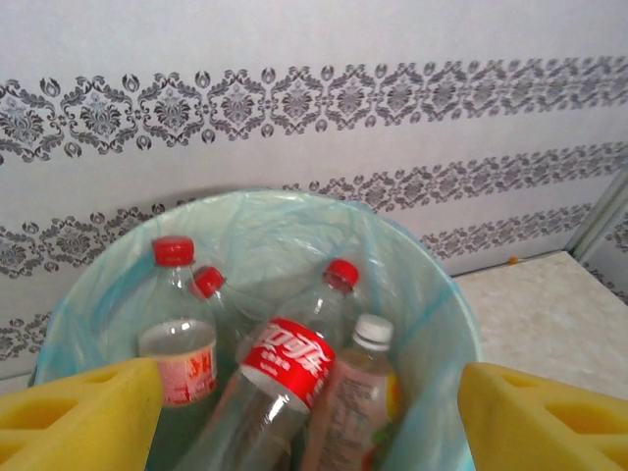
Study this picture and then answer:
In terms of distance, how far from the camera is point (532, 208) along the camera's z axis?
2.199 feet

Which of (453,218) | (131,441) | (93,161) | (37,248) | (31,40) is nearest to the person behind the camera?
(131,441)

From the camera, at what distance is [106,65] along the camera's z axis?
0.306 metres

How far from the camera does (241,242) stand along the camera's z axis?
1.192ft

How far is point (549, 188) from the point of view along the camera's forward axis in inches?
25.49

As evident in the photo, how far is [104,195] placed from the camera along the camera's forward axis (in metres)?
0.379

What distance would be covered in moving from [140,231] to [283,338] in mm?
136

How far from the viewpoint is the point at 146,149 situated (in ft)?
1.193

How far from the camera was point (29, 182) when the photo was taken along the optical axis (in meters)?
0.344

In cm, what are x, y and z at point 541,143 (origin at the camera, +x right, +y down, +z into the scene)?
(34.4, -14.0, 56.3)

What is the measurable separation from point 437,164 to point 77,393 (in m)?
0.510

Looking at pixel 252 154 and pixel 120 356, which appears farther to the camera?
pixel 252 154

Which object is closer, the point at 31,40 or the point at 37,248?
the point at 31,40

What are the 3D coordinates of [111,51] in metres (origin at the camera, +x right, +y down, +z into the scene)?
(-0.155, -0.148, 0.301)

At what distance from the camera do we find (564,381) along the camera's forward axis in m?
0.560

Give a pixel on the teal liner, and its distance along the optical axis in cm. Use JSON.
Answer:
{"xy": [413, 285], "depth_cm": 30.3}

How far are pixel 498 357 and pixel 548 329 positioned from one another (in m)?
0.119

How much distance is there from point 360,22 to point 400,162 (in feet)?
0.602
